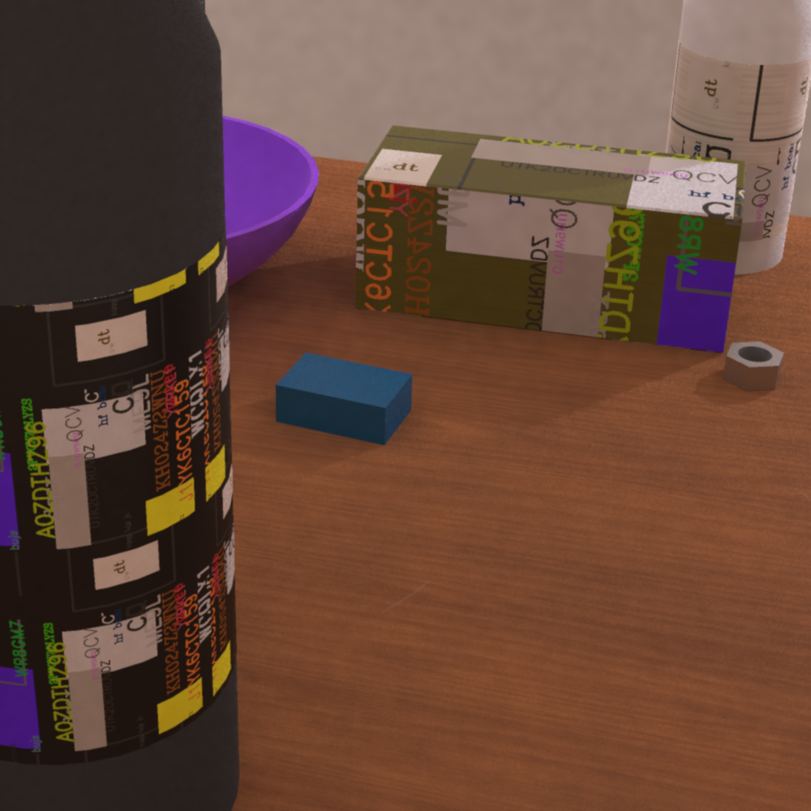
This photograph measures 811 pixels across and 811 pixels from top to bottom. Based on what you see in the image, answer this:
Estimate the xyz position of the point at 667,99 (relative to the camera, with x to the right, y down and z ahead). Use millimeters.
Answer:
(166, -193, 1021)

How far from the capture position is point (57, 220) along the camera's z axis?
0.289 m

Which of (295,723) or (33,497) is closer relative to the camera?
(33,497)

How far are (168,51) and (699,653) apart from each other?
0.245m

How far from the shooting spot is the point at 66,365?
0.994ft

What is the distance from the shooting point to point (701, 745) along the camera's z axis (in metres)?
0.421

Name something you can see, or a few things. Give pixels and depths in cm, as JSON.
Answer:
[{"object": "box", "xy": [550, 237], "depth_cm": 60.6}]

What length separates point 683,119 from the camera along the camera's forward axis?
66.0 centimetres

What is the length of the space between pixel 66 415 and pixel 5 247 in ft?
0.119

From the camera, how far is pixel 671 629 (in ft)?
1.521

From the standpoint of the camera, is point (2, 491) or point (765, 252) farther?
point (765, 252)

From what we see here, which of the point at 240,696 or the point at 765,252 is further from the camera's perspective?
the point at 765,252

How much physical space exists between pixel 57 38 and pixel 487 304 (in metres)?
0.359

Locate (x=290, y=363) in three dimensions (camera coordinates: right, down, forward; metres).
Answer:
(-0.042, -0.015, 0.597)

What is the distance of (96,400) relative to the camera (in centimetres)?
30.9

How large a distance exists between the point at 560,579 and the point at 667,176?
20.4cm

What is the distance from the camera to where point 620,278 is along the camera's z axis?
60.8cm

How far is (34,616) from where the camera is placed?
1.081 feet
